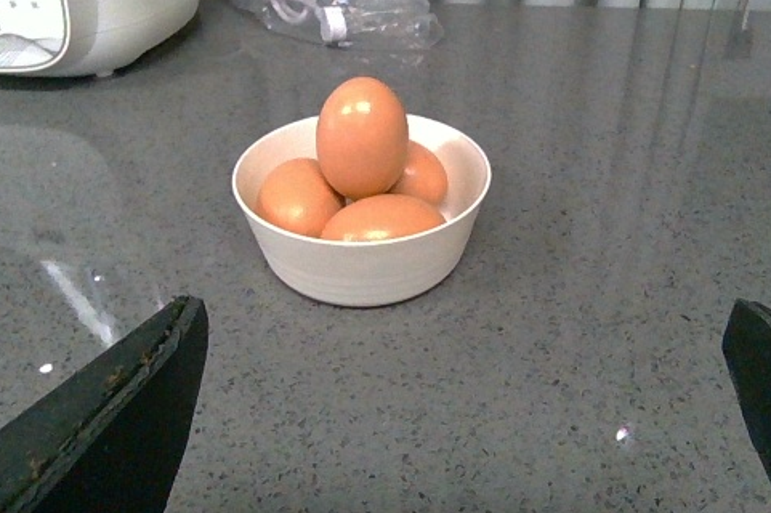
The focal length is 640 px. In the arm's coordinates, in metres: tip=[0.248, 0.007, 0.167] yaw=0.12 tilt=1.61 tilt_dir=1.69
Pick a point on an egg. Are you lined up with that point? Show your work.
Egg: at (363, 137)
Spot straight below the gripper: below the picture
Gap right in the picture: about -0.027 m
Gap up in the picture: about 0.175 m
Picture right, in the arm's axes = (cos(yaw), sin(yaw)) = (cos(0.12), sin(0.12)) = (0.993, 0.120)
Picture up, in the arm's axes = (-sin(yaw), cos(yaw)) = (-0.120, 0.993)
Move = gap right * picture right + gap up * picture up = -0.027 * (0.993, 0.120) + 0.175 * (-0.120, 0.993) = (-0.048, 0.171) m
Target = tip + move = (0.248, 0.007) + (-0.048, 0.171) = (0.200, 0.178) m
Distance to move = sqrt((-0.048)^2 + 0.171^2) = 0.178 m
Lined up (within 0.02 m)? 0.178 >= 0.02, so no
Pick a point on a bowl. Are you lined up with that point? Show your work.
Bowl: at (363, 265)
Spot straight below the gripper: below the picture
Gap right in the picture: about -0.027 m
Gap up in the picture: about 0.131 m
Picture right, in the arm's axes = (cos(yaw), sin(yaw)) = (cos(0.12), sin(0.12)) = (0.993, 0.120)
Picture up, in the arm's axes = (-sin(yaw), cos(yaw)) = (-0.120, 0.993)
Move = gap right * picture right + gap up * picture up = -0.027 * (0.993, 0.120) + 0.131 * (-0.120, 0.993) = (-0.043, 0.127) m
Target = tip + move = (0.248, 0.007) + (-0.043, 0.127) = (0.205, 0.134) m
Distance to move = sqrt((-0.043)^2 + 0.127^2) = 0.134 m
Lined up (within 0.02 m)? 0.134 >= 0.02, so no
